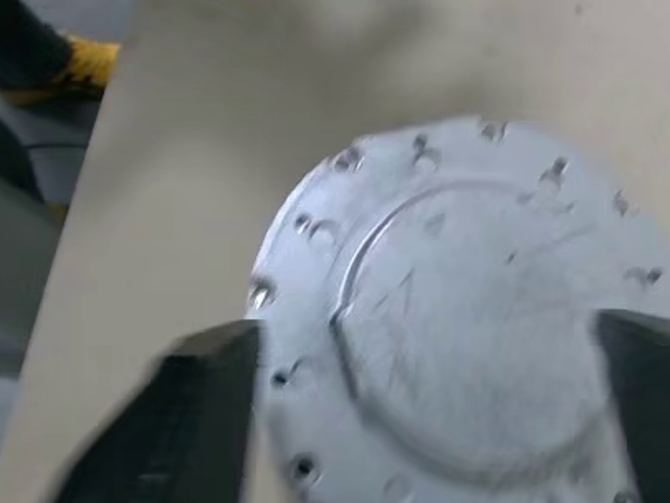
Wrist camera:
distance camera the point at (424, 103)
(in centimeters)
approx. 19.1 cm
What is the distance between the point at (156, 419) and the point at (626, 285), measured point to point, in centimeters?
approx. 9.3 cm
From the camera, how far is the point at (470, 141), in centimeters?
approx. 13.4 cm
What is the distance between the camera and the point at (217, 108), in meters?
approx. 0.190 m
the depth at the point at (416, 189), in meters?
approx. 0.128 m
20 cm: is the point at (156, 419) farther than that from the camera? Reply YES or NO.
NO
